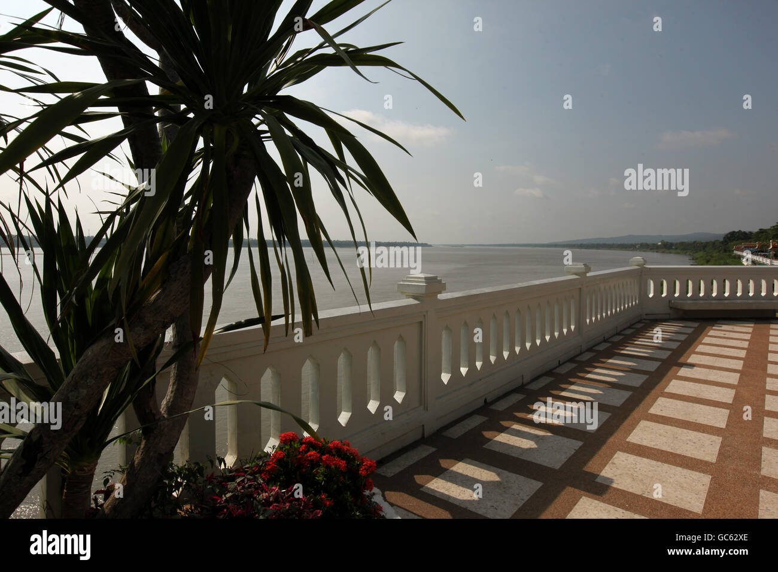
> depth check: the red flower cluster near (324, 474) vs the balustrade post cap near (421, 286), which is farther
balustrade post cap
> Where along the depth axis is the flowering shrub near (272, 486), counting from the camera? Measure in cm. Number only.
207.3
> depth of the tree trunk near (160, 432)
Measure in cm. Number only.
197.5
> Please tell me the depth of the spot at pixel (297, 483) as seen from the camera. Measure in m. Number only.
2.082
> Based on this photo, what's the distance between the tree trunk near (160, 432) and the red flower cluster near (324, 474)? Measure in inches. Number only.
26.1
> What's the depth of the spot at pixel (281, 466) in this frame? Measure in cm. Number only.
217.3
